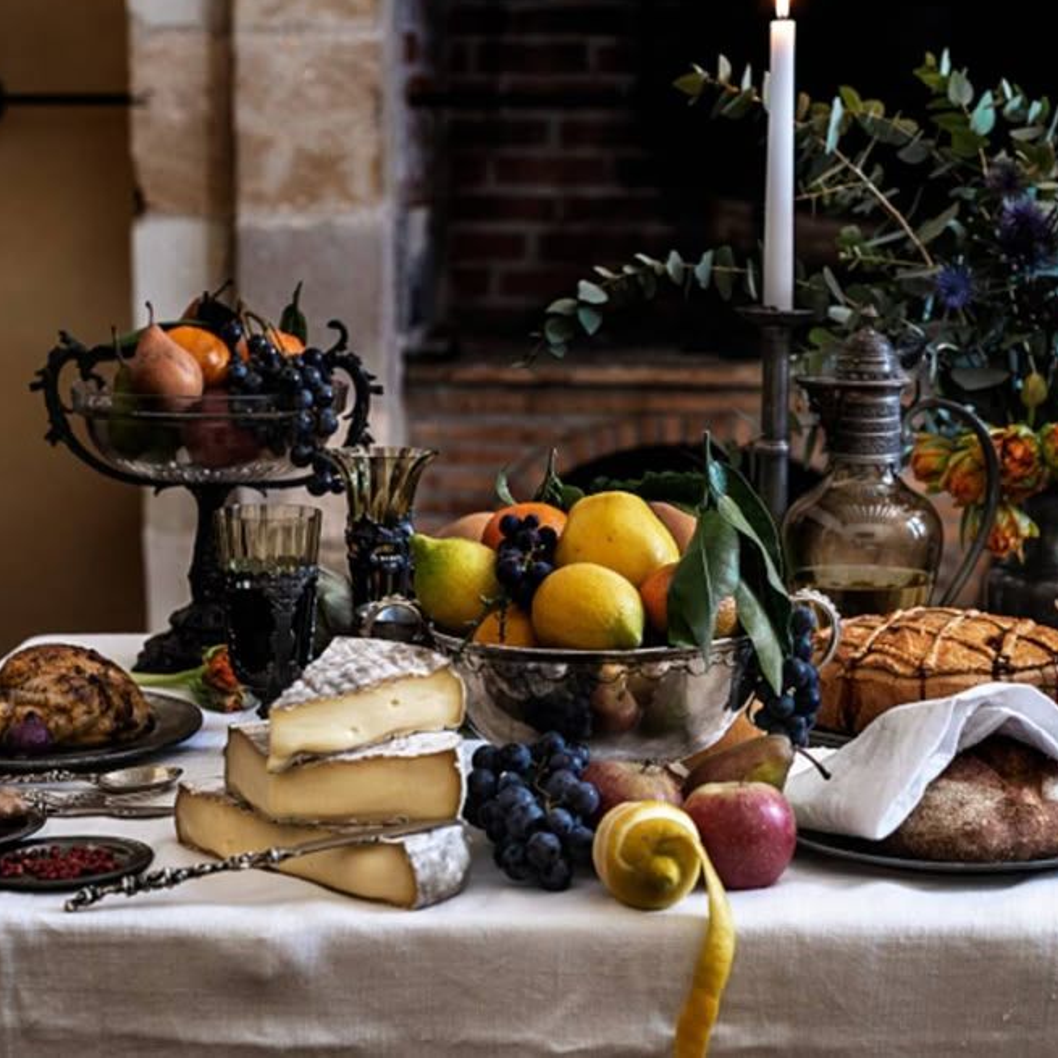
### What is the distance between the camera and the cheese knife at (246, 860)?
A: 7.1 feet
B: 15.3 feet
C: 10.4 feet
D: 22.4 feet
A: 7.1 feet

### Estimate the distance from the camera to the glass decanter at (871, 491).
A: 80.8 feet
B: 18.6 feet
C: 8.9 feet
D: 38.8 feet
C: 8.9 feet

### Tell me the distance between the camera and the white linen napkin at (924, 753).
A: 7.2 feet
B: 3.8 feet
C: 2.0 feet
A: 7.2 feet

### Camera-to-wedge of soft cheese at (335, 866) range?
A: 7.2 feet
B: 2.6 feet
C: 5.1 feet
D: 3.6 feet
A: 7.2 feet

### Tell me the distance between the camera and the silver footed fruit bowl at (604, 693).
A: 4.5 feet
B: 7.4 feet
B: 7.4 feet

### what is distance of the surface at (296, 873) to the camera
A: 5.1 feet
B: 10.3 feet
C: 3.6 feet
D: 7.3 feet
D: 7.3 feet

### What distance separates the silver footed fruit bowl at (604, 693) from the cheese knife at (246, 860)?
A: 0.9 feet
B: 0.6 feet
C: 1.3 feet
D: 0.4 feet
A: 0.9 feet

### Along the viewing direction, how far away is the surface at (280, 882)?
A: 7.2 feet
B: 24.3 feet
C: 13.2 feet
A: 7.2 feet

